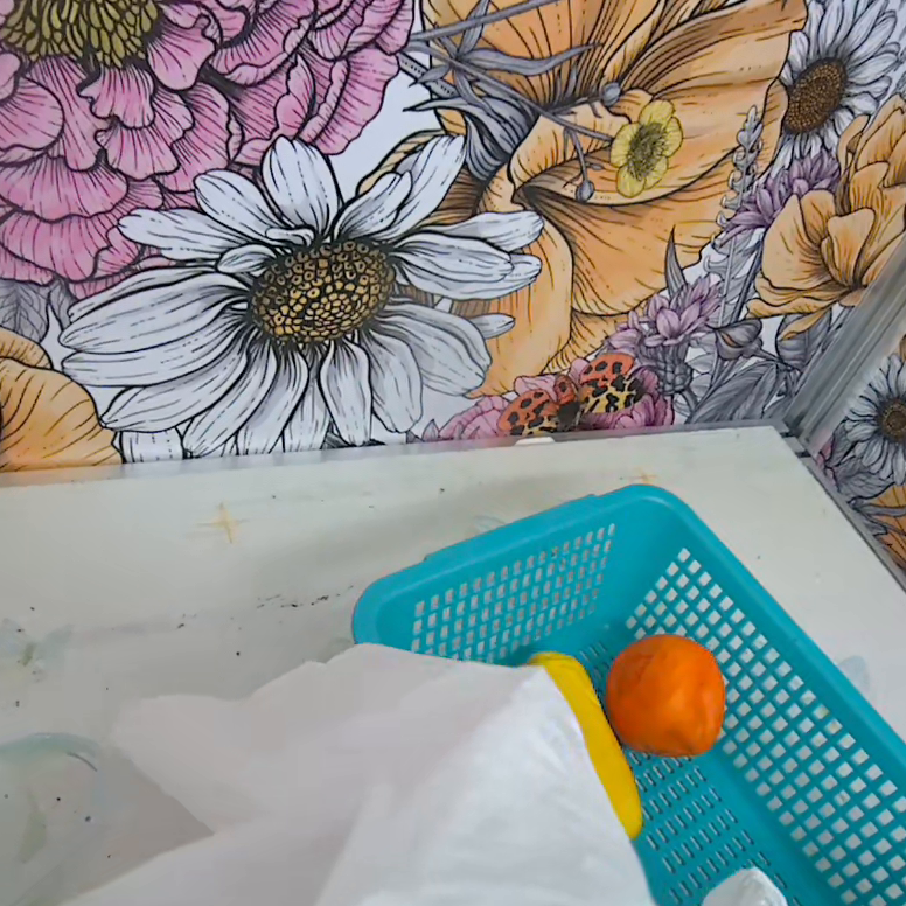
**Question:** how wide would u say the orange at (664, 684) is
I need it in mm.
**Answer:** 75

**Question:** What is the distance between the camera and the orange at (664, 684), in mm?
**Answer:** 500

